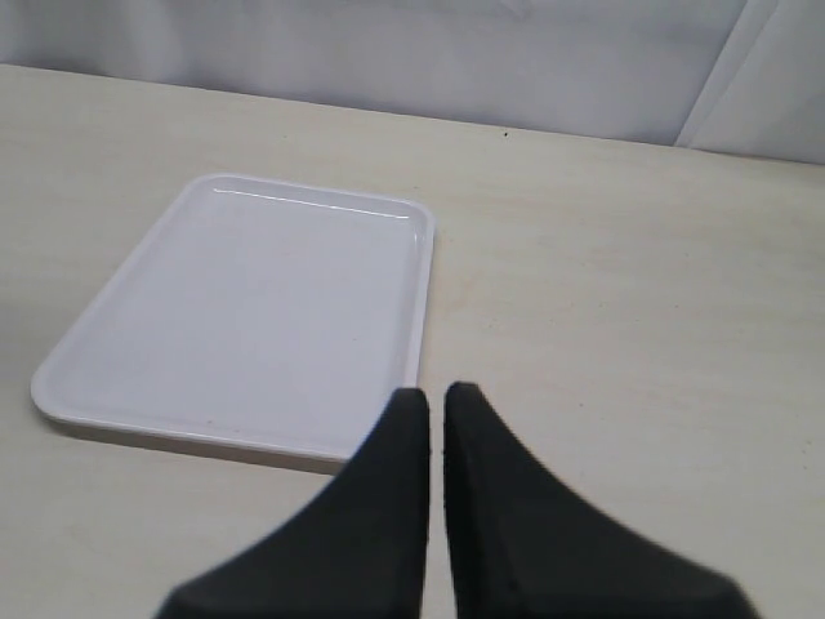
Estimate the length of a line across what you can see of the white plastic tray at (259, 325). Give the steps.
Actual size ≈ 19.9 cm
Opposite edges: (101, 291), (421, 338)
Apparent size = √((421 - 101)² + (338 - 291)²) = 323 px
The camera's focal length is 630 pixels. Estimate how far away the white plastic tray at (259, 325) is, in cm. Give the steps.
Depth = focal length × actual size / apparent size = 630 × 19.9 / 323 = 38.8 cm
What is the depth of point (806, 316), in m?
0.474
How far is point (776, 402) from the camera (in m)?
0.397
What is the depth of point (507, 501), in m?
0.075
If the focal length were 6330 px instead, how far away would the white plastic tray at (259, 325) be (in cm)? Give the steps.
Depth = focal length × actual size / apparent size = 6330 × 19.9 / 323 = 390.0 cm
